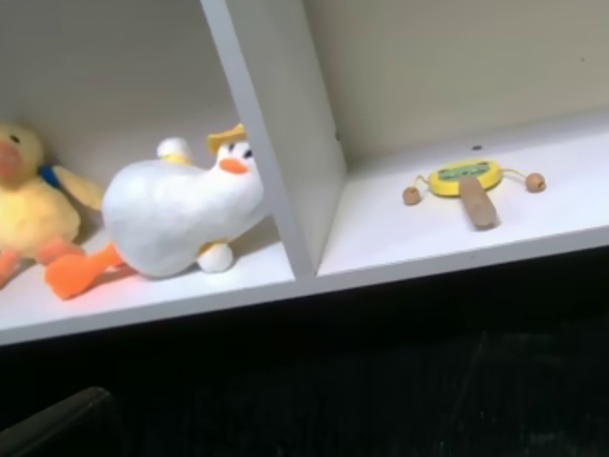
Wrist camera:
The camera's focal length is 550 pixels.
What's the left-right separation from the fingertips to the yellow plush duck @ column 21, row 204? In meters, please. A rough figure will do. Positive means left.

0.28

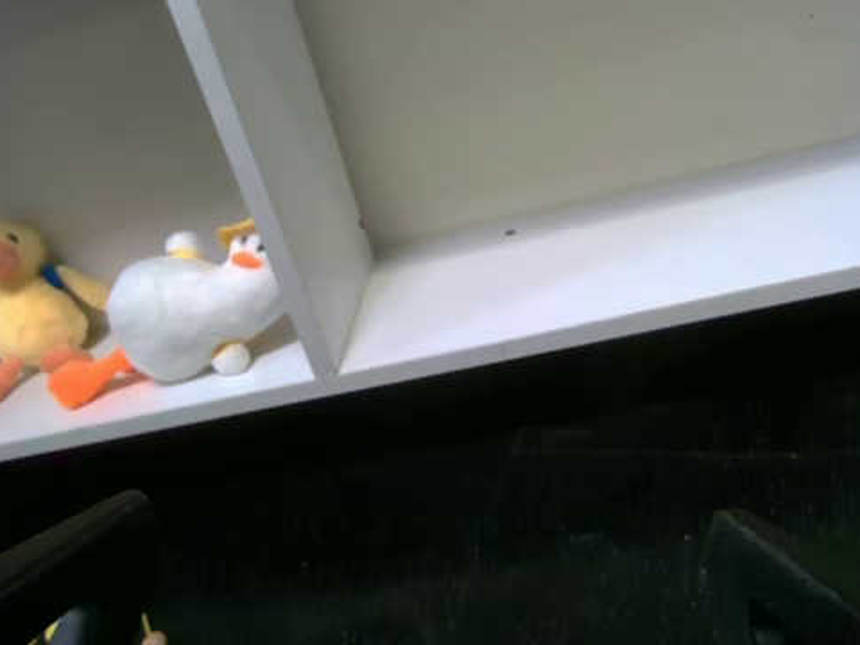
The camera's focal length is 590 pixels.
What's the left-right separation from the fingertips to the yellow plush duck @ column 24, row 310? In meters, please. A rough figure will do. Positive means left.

0.30

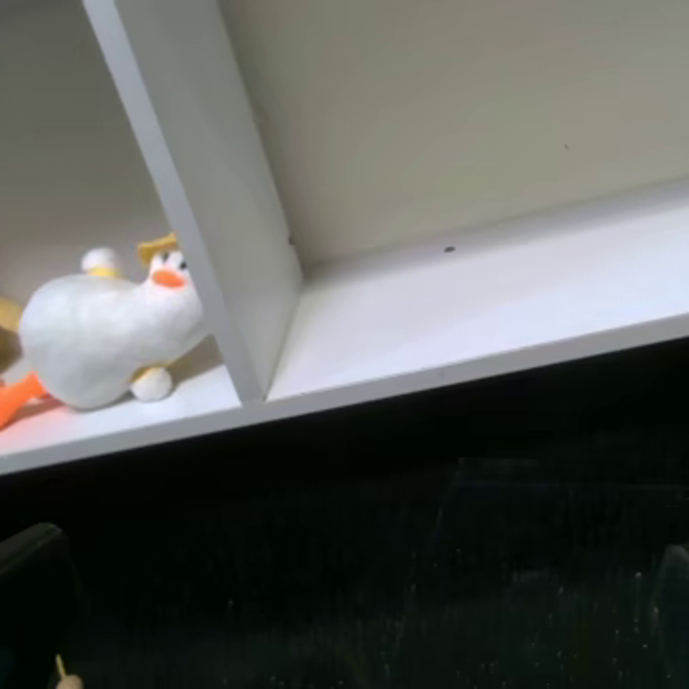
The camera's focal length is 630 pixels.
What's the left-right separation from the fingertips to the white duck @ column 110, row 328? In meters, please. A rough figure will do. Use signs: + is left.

0.14

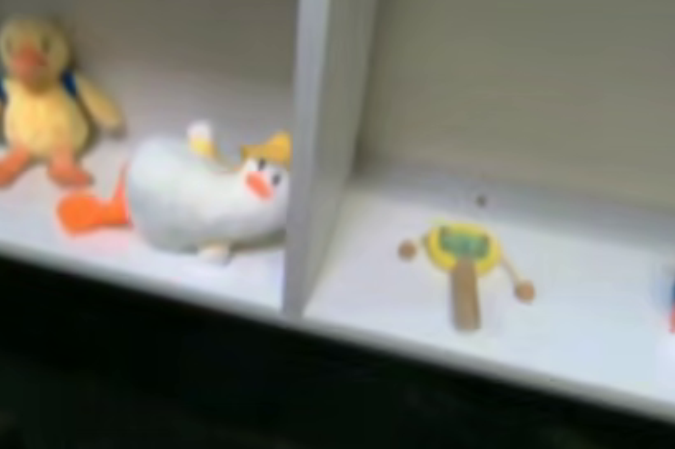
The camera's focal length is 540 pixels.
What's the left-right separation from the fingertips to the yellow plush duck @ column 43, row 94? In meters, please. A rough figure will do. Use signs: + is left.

0.19

